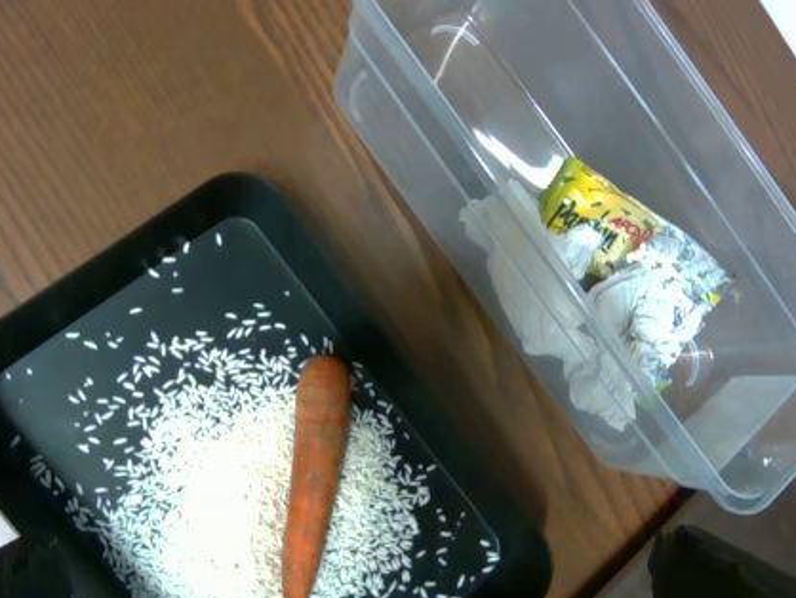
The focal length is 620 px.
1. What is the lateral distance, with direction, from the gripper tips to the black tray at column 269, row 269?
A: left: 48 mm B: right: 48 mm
A
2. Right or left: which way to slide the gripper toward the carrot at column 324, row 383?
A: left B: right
A
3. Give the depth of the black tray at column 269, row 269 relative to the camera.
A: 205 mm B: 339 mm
B
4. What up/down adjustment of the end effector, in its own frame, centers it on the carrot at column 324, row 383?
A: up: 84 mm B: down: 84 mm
B
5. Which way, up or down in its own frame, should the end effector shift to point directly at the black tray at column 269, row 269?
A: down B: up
A
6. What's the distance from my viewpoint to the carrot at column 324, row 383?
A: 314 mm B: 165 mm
A
